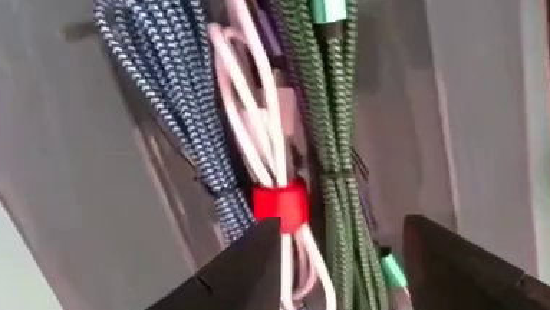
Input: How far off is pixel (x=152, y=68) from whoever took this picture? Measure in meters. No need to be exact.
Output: approx. 0.16 m
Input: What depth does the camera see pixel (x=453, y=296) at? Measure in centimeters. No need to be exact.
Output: approx. 8 cm
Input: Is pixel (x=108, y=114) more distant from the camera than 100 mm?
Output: yes
